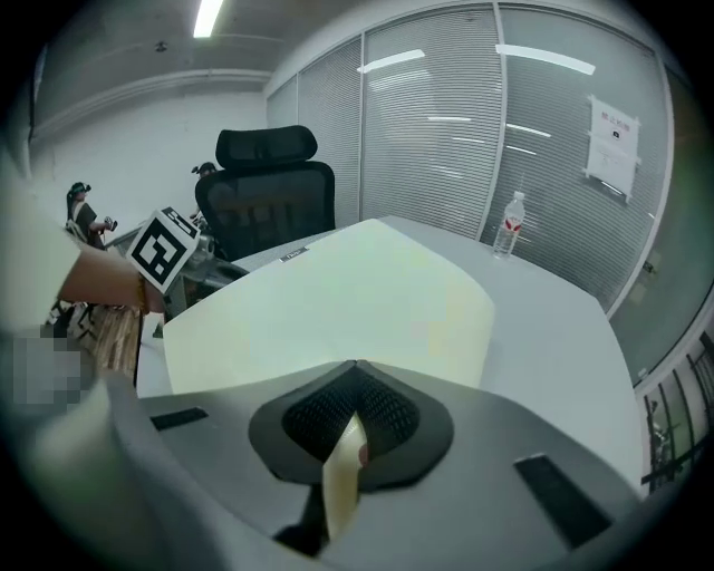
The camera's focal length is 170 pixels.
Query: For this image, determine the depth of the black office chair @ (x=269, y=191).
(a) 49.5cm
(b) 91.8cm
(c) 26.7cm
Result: a
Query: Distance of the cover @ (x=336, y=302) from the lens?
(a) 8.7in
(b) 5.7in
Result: b
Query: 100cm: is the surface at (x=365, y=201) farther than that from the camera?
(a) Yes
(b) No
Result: a
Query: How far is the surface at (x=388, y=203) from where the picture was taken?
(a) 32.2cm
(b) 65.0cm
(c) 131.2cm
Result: c
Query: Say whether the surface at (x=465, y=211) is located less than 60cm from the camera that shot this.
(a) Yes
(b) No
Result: b
